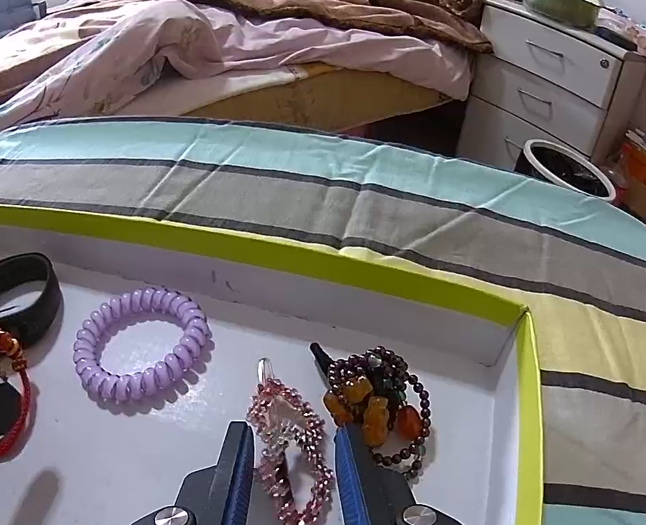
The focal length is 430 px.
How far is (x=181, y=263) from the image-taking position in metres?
0.168

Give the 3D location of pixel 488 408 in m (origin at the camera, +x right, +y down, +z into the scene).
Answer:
(0.062, 0.052, 0.144)

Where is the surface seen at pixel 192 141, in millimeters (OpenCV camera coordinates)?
(-87, -85, 277)

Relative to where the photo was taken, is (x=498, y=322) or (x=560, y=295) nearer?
(x=498, y=322)

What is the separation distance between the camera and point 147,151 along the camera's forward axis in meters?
0.269

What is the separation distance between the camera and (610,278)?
204mm

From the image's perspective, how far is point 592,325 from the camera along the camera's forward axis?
178mm

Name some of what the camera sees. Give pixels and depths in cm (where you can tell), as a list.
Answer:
- black wristband (5,296): 17.0 cm
- pink beaded hair clip (294,459): 12.5 cm
- bed (154,49): 61.3 cm
- dark bead bracelet (378,405)
- purple coil hair tie (141,352)

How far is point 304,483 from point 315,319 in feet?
0.211

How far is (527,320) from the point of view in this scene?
5.32 inches

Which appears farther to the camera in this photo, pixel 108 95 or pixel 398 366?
pixel 108 95

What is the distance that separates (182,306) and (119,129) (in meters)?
0.207

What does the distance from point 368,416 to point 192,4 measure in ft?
2.671

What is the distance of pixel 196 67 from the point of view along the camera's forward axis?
0.713m

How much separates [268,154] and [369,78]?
746 mm

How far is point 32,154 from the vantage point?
0.923ft

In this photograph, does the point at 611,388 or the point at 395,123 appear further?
the point at 395,123

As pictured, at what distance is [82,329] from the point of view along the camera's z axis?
0.491 ft
